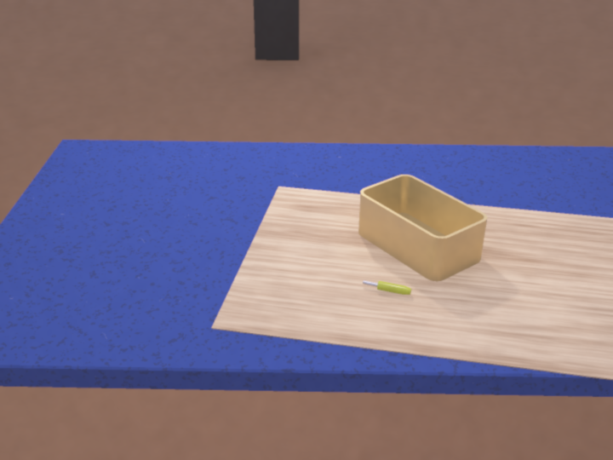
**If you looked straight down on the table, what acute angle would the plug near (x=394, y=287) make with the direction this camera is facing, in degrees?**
71

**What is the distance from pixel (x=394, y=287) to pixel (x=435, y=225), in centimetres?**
15.0

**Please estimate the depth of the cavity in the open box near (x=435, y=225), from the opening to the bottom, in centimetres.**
5.5

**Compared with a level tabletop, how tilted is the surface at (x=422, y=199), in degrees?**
90

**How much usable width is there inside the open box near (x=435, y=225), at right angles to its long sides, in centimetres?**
7.9

